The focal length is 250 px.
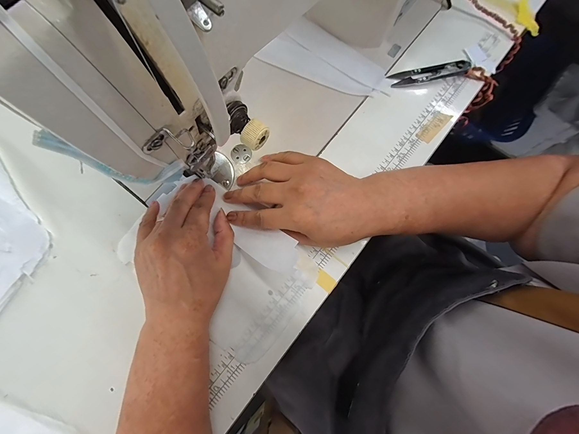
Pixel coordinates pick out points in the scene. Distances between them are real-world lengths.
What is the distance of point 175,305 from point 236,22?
210 millimetres

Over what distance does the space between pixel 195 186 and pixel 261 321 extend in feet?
0.52

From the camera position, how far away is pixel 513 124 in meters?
0.75

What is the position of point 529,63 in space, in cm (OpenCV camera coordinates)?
(76.9, -49.4, 81.4)

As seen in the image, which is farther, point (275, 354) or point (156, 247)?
point (275, 354)

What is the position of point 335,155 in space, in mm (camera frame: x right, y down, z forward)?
(56, -75, 308)

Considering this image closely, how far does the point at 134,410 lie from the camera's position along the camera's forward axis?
197 millimetres

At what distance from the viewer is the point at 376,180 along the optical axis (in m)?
0.25

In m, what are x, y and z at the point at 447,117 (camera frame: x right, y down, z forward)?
(0.199, -0.125, 0.319)

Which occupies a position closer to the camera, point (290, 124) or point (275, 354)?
point (275, 354)

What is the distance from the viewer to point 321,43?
13.26 inches

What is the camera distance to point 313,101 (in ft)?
1.10

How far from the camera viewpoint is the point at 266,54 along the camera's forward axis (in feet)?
1.08

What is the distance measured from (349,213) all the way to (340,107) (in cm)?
16.9

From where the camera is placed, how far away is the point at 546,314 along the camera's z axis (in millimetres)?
183

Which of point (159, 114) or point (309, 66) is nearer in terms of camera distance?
point (159, 114)

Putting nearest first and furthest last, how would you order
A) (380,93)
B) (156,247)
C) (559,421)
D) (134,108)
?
(559,421), (134,108), (156,247), (380,93)

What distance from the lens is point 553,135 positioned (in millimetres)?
708

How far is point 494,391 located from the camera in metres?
0.16

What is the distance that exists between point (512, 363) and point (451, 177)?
0.16 metres

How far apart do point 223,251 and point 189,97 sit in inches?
6.13

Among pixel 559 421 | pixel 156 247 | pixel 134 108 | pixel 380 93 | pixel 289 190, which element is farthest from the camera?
pixel 380 93

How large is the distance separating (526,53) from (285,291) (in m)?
1.08
